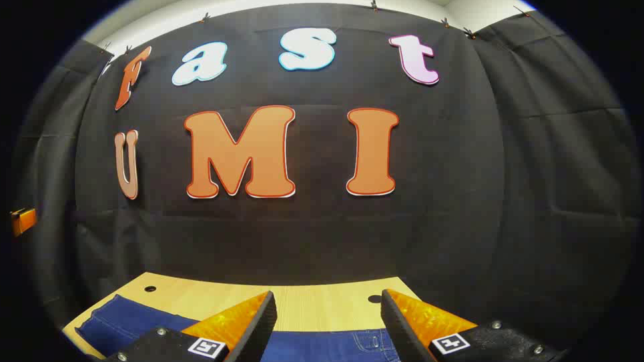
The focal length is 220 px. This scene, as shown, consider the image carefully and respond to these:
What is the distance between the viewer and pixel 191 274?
0.606m

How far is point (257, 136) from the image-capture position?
615 mm

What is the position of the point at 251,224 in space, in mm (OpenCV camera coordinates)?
(-218, 148, 620)

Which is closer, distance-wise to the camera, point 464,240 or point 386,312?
point 386,312

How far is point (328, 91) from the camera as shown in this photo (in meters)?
0.642

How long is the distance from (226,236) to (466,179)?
2.760 ft

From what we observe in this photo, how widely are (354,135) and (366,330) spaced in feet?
2.028

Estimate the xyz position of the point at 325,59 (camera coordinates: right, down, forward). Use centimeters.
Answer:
(1.2, -49.9, 65.6)

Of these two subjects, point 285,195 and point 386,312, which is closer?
point 386,312

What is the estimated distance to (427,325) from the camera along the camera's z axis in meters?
0.079

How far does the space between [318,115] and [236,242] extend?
1.703 ft

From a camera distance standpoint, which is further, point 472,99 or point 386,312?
point 472,99

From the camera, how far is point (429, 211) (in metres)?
0.659

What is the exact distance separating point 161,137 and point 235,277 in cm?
63.4

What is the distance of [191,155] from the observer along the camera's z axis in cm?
61.1

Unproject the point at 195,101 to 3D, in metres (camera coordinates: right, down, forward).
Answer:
(-0.444, -0.332, 0.618)

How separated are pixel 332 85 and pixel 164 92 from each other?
26.00 inches

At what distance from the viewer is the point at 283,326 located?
0.412 meters

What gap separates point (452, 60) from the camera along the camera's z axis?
2.160 ft

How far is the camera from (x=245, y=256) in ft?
2.037

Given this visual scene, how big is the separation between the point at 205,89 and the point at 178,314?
83.2cm
